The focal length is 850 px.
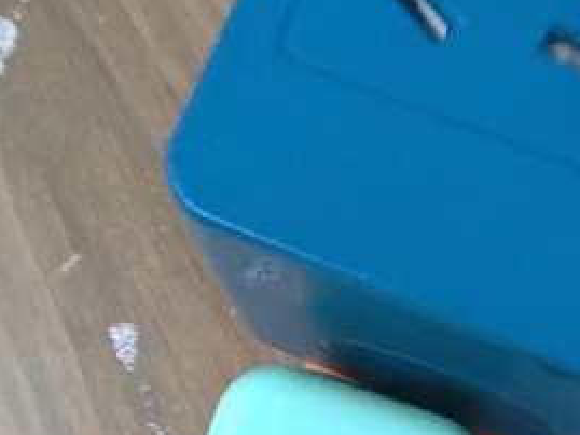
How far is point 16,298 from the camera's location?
0.527 ft

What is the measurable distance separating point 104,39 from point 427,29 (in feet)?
0.392

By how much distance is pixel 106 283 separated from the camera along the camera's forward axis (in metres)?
0.160

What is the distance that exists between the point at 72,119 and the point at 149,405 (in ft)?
0.190

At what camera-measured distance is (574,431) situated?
0.083 metres

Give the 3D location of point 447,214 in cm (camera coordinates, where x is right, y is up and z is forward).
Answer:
(1.1, 0.0, 6.1)

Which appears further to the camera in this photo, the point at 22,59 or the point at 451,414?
the point at 22,59

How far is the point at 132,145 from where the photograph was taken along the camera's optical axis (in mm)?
167

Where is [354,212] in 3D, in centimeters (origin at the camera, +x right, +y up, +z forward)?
(0.5, 0.0, 6.1)

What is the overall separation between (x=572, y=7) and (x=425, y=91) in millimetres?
13

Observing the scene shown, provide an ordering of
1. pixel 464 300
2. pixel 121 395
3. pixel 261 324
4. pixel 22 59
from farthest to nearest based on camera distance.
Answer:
pixel 22 59, pixel 121 395, pixel 261 324, pixel 464 300

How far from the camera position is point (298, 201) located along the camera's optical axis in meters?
0.062

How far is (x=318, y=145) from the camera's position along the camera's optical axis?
63mm

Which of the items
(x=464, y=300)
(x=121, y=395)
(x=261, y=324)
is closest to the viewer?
(x=464, y=300)

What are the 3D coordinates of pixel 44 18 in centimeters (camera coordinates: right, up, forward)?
(-4.8, 3.9, 17.6)

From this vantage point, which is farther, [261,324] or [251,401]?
[261,324]

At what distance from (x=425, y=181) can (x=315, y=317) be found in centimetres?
2.4

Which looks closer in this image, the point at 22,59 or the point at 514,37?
the point at 514,37

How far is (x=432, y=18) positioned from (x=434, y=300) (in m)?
0.022

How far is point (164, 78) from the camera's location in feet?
0.556

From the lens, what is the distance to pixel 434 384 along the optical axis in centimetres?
9.0

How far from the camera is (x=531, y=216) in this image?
60 millimetres

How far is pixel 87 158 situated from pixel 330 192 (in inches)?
4.46
